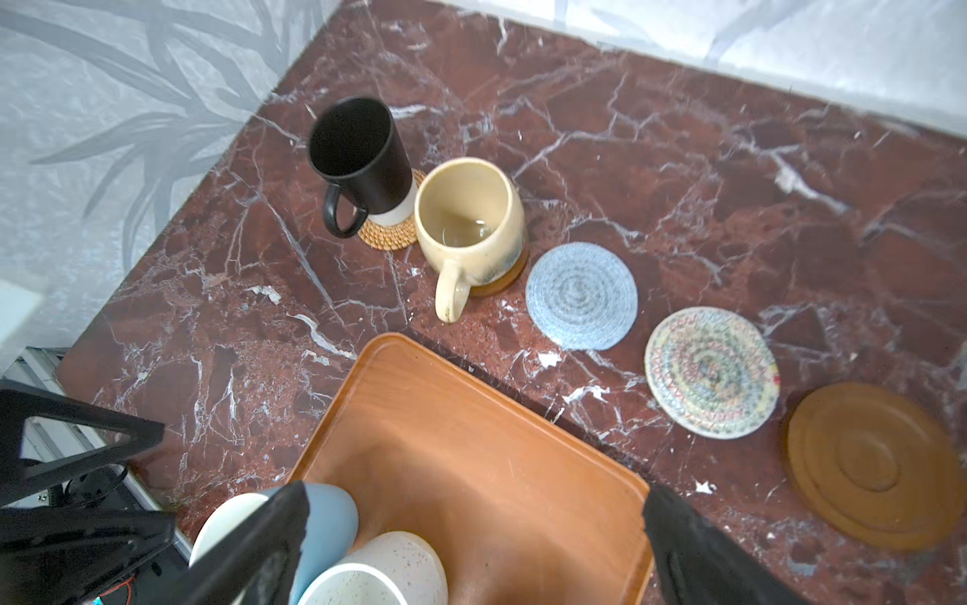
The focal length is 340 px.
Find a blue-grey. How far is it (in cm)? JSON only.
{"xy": [581, 295], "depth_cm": 34.1}
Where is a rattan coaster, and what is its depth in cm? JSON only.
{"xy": [391, 233], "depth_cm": 40.6}
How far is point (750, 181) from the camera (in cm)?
34.8
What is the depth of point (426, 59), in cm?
48.5
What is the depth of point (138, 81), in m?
0.450
